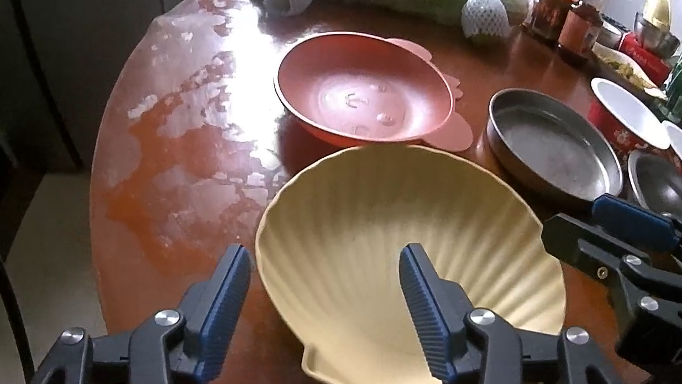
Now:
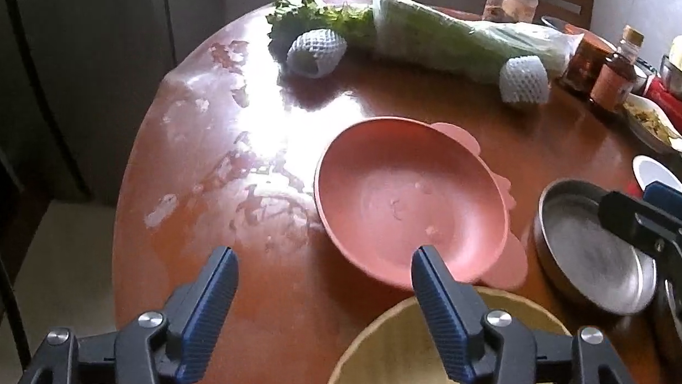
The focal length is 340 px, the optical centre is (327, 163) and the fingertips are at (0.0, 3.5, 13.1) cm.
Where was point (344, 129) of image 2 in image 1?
[306, 39]
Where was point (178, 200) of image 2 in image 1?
[158, 98]
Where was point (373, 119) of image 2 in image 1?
[333, 34]
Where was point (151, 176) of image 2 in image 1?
[136, 85]
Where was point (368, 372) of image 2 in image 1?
[311, 213]
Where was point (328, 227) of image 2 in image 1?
[287, 104]
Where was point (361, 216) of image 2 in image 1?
[318, 102]
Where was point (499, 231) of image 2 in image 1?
[445, 112]
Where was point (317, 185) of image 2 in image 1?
[277, 77]
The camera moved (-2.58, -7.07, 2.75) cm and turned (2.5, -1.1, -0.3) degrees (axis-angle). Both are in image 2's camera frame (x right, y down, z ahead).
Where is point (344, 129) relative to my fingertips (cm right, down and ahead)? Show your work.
Match in image 1: (306, 39)
Lens distortion: too large to triangulate
Depth ≈ 25.8 cm
Right of the camera = (x - centre x) × depth / focal length = (344 - 327) × 25.8 / 340 = 1.3 cm
Down from the camera = (y - centre y) × depth / focal length = (129 - 163) × 25.8 / 340 = -2.6 cm
From the fingertips = (right, down, depth) - fingertips = (1.3, -2.6, 25.8) - (0.0, 3.5, 13.1) = (1.3, -6.1, 12.7) cm
Is that point where the fingertips would close? no
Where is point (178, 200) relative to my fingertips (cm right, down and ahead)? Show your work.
Match in image 1: (158, 98)
Lens distortion: too large to triangulate
Depth ≈ 23.2 cm
Right of the camera ≈ -10.9 cm
Down from the camera ≈ 2.7 cm
From the fingertips = (right, down, depth) - fingertips = (-10.9, 2.7, 23.2) - (0.0, 3.5, 13.1) = (-10.9, -0.8, 10.1) cm
Is that point where the fingertips would close? no
